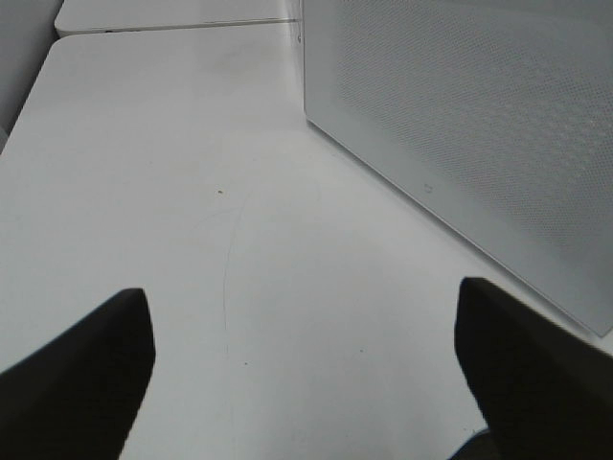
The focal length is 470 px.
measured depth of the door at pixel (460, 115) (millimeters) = 356
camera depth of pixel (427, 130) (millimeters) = 393
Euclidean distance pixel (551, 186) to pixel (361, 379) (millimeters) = 196
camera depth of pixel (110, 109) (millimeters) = 588
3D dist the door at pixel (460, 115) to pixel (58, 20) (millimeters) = 655
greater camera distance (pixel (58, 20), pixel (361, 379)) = pixel (58, 20)
